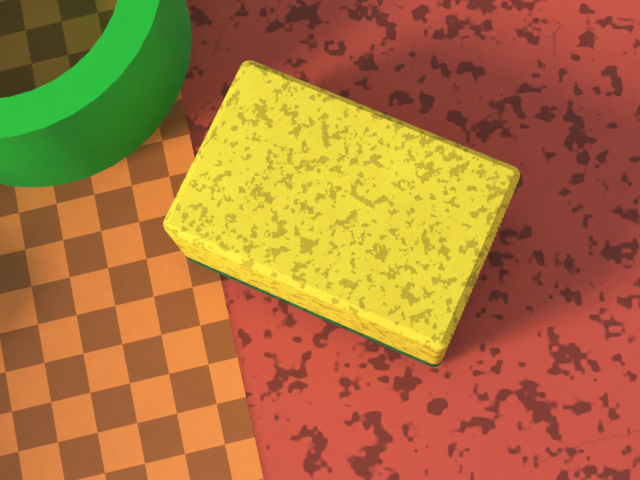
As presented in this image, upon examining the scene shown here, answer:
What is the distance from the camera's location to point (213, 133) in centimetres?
31.6

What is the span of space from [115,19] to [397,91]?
95 mm

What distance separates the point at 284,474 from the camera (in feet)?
1.090

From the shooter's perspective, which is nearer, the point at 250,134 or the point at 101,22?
the point at 250,134

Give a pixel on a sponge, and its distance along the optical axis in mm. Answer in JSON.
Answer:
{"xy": [341, 211], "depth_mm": 308}

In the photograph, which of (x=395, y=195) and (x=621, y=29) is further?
(x=621, y=29)

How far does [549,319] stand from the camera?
33.9 cm

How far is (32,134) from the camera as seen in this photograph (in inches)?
12.35

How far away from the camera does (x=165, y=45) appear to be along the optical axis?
1.098 ft

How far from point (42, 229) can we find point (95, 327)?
0.037m

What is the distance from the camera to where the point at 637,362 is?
334 millimetres

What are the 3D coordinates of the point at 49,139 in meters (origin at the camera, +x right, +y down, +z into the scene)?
(-0.079, -0.029, 0.320)

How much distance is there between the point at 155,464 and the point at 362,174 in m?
0.110

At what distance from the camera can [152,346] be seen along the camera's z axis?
344mm

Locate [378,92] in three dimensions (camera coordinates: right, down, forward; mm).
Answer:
(19, -48, 360)

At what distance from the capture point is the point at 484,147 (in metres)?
0.353

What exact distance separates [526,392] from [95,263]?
0.141 m
